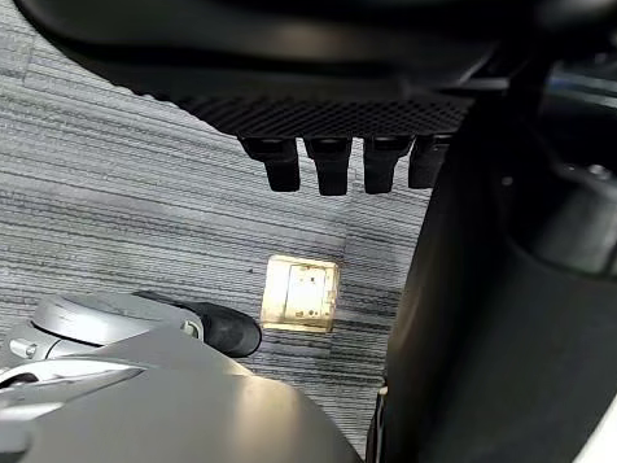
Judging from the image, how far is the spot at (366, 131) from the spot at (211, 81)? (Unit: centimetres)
3.4 cm
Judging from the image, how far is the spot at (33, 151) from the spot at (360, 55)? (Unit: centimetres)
66.8 cm
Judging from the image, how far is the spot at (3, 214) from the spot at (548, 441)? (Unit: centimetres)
68.5 cm
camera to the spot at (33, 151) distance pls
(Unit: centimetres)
59.4 cm
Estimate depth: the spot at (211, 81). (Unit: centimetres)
6.5 cm
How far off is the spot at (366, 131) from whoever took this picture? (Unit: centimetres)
8.4 cm
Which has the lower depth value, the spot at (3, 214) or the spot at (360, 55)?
the spot at (360, 55)
